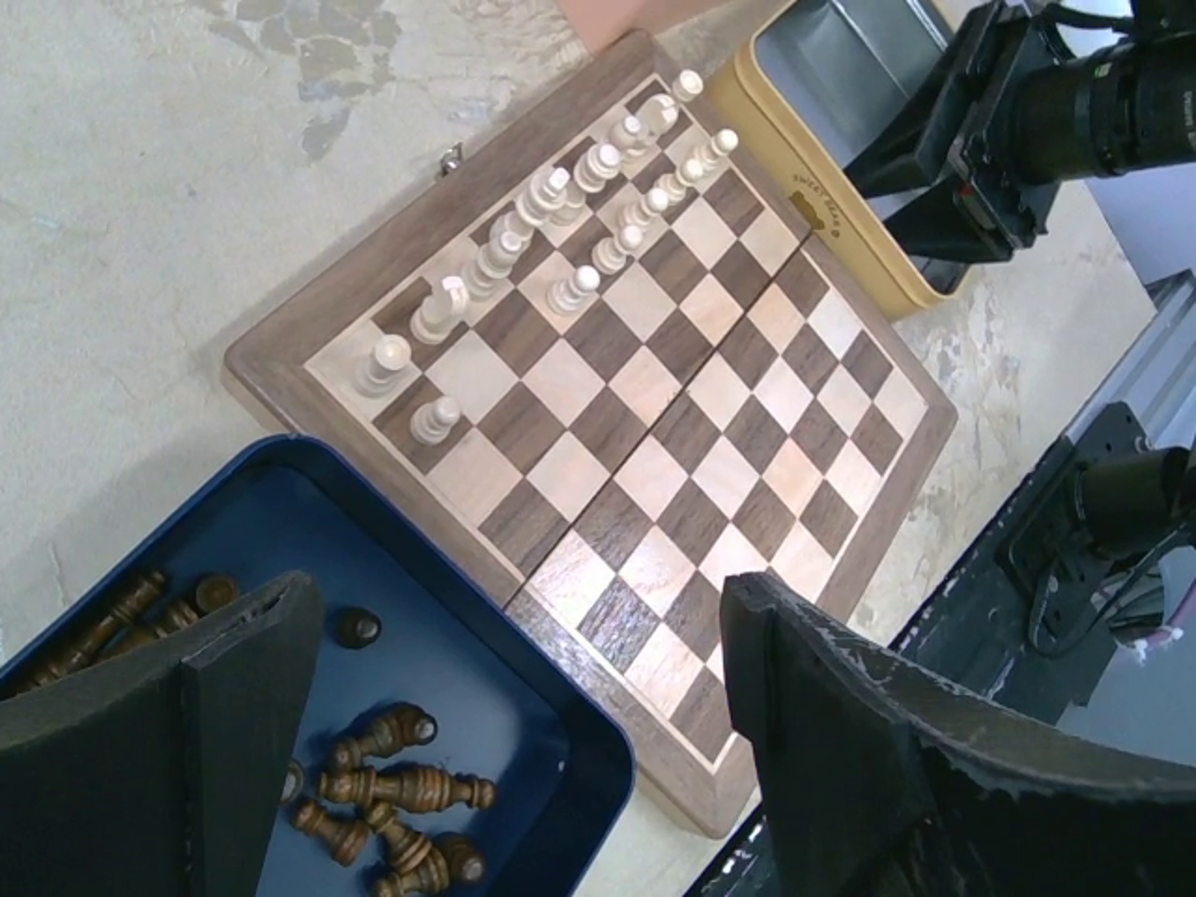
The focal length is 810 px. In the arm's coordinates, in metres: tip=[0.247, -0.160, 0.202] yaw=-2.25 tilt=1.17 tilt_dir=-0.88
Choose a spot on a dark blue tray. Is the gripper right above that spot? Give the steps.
Dark blue tray: pixel (288, 512)
Going straight down, the gripper lands at: (349, 642)
Error right in the picture ≈ -0.024 m
Error up in the picture ≈ 0.049 m
Picture right, in the arm's axes = (cos(yaw), sin(yaw)) = (cos(-2.25), sin(-2.25)) = (-0.628, -0.778)
Picture up, in the arm's axes = (-sin(yaw), cos(yaw)) = (0.778, -0.628)
Move = error right · picture right + error up · picture up = -0.024 · (-0.628, -0.778) + 0.049 · (0.778, -0.628) = (0.053, -0.012) m
Goal = tip + move = (0.247, -0.160) + (0.053, -0.012) = (0.300, -0.172) m
Length of the move = √(0.053² + (-0.012)²) = 0.054 m
Lined up (within 0.02 m)? 0.054 ≥ 0.02, so no
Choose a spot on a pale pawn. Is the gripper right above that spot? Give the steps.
Pale pawn: pixel (612, 253)
Going straight down, the gripper lands at: (349, 642)
Error right in the picture ≈ 0.101 m
Error up in the picture ≈ 0.177 m
Picture right, in the arm's axes = (cos(yaw), sin(yaw)) = (cos(-2.25), sin(-2.25)) = (-0.628, -0.778)
Picture up, in the arm's axes = (-sin(yaw), cos(yaw)) = (0.778, -0.628)
Move = error right · picture right + error up · picture up = 0.101 · (-0.628, -0.778) + 0.177 · (0.778, -0.628) = (0.074, -0.190) m
Goal = tip + move = (0.247, -0.160) + (0.074, -0.190) = (0.321, -0.350) m
Length of the move = √(0.074² + (-0.190)²) = 0.204 m
Lined up (within 0.02 m)? 0.204 ≥ 0.02, so no
